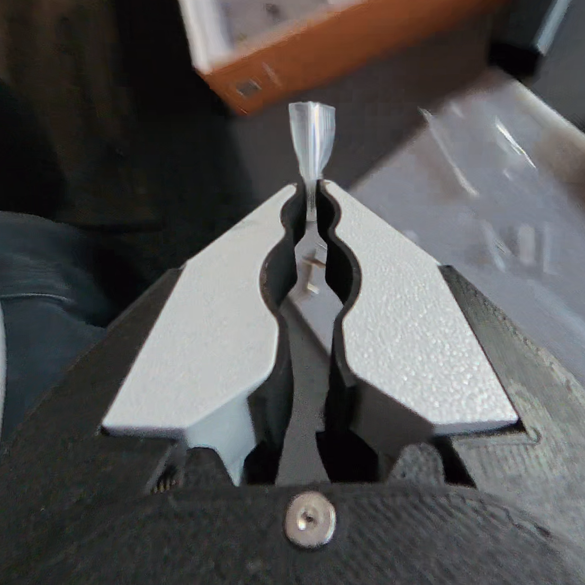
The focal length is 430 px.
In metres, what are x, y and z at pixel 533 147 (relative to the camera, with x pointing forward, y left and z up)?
(0.331, -0.203, 0.123)

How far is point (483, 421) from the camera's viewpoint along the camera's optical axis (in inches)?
2.66

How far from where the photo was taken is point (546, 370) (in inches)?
2.88

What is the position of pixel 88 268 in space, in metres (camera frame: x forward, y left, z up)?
(0.420, 0.193, 0.029)

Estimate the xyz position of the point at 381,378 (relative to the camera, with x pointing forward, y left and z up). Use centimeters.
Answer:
(7.4, -1.5, -1.3)

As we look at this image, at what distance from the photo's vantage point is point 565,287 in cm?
31.8

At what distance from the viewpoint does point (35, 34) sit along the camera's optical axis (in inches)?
64.41

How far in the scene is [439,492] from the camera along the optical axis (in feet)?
0.185

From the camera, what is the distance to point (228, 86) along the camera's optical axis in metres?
0.375

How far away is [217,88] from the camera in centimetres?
37.5

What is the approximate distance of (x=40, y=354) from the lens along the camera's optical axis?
0.342m

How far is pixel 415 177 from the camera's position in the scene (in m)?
0.364
